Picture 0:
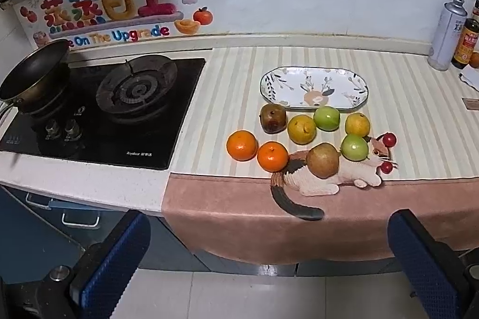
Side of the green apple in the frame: right.
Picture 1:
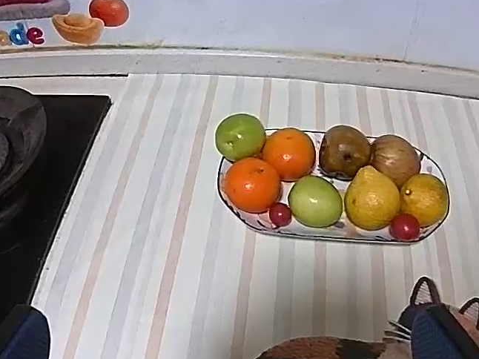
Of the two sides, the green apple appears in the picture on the right.
